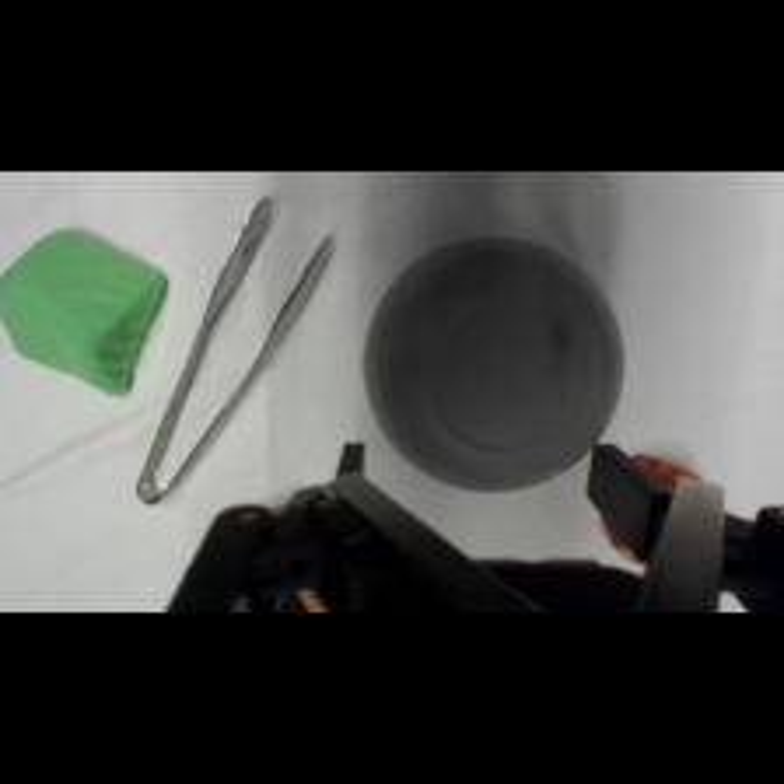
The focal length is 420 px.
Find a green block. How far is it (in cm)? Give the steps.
Location: (82, 309)
Edge pixels: (51, 365), (106, 243)
Size in pixels = √((106 - 51)² + (365 - 243)²) = 134 px
True size ≈ 9.2 cm
Depth = focal length · true size / size in pixels = 420 · 9.2 / 134 = 28.8 cm
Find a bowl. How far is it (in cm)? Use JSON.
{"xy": [495, 362], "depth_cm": 23.8}
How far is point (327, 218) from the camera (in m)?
0.285
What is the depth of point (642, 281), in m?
0.279
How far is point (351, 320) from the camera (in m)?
0.295
